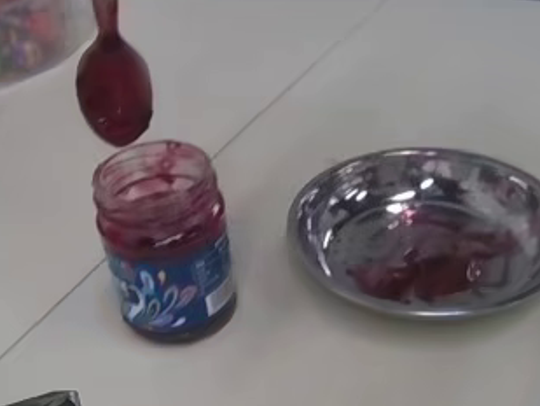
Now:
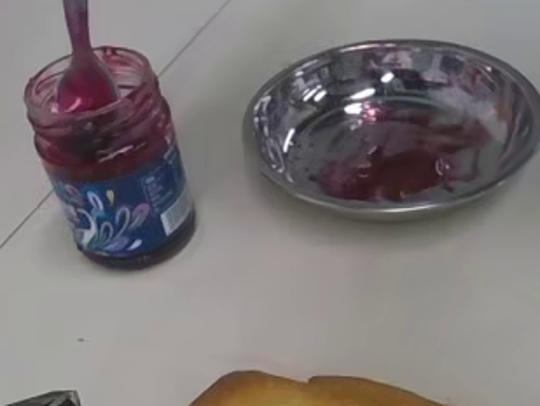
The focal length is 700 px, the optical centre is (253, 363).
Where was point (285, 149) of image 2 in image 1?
[325, 244]
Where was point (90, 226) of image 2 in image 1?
[138, 302]
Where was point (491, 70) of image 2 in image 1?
[526, 186]
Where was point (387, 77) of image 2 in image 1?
[426, 183]
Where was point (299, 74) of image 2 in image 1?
[345, 173]
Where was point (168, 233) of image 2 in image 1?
[210, 314]
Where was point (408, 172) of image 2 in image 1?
[440, 275]
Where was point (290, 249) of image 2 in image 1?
[325, 339]
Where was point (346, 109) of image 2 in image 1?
[386, 208]
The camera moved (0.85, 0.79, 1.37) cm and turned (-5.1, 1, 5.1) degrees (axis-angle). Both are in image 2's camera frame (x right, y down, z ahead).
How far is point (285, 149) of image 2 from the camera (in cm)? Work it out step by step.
Match in image 1: (325, 244)
Lens distortion: small
Without the rotation = (325, 244) rotated by (5.1, -1, -5.1) degrees = (300, 173)
Parallax in y = 173 - 149 = 24 px
Pixels from centre = 173 - 363 = -190 px
Depth = (focal length * move down - pixels from centre * move ahead) / parallax = (700 * 0.79 - (-190) * 1.37) / 24 = (553 - (-260.3)) / 24 = 813.3 / 24 = 33.9 cm
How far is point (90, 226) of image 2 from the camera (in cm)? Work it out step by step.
Match in image 1: (138, 302)
Lens distortion: small
Without the rotation = (138, 302) rotated by (5.1, -1, -5.1) degrees = (116, 250)
Parallax in x = 116 - 90 = 26 px
Pixels from centre = 116 - 253 = -137 px
Depth = (focal length * move right - pixels from centre * move ahead) / parallax = (700 * 0.85 - (-137) * 1.37) / 26 = (595 - (-187.69)) / 26 = 782.69 / 26 = 30.1 cm
